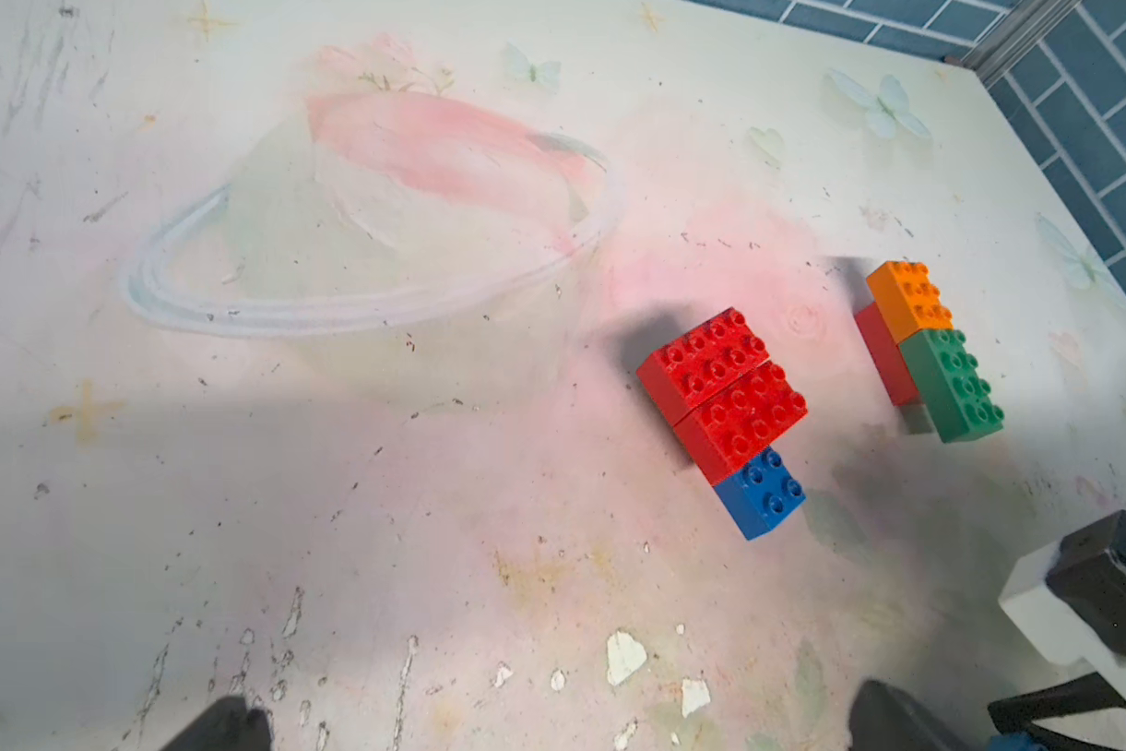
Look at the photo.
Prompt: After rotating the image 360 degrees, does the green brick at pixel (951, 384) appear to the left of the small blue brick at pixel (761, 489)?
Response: no

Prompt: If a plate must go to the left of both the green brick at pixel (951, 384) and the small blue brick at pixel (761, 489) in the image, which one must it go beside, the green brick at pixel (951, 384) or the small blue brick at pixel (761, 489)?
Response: the small blue brick

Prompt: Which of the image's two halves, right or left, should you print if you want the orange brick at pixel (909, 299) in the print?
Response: right

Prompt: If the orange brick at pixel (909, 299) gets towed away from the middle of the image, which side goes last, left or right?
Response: left

